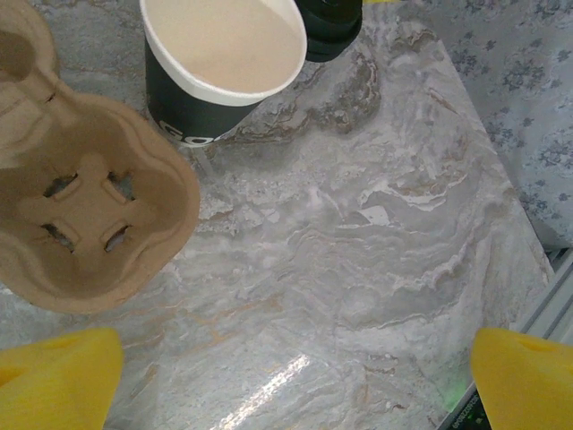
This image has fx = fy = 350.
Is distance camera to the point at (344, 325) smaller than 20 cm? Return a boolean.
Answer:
false
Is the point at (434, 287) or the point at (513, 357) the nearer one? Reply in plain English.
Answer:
Should be the point at (513, 357).
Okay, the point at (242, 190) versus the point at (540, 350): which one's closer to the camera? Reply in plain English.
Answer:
The point at (540, 350) is nearer.
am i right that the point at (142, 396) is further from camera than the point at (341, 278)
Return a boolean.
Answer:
false
